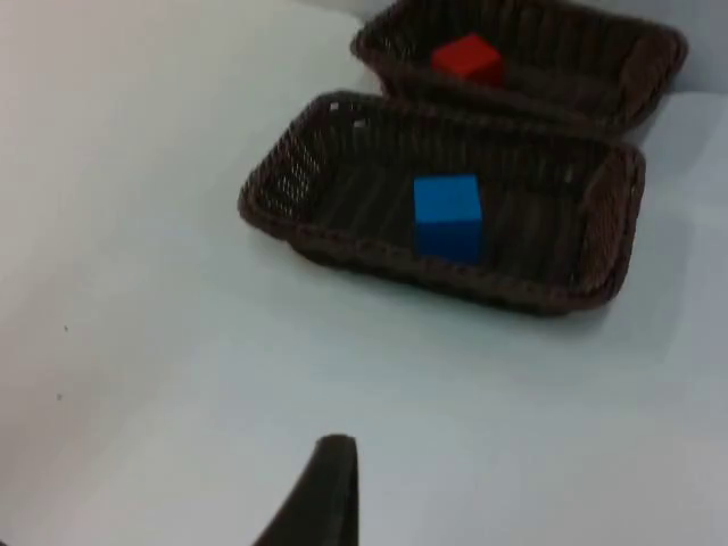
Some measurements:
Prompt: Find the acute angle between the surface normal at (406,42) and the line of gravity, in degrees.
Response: 67 deg

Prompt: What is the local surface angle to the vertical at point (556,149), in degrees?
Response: 17 deg

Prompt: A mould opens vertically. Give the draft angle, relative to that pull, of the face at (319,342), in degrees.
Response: 90 deg

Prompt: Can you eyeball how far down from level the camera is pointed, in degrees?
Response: 46 deg

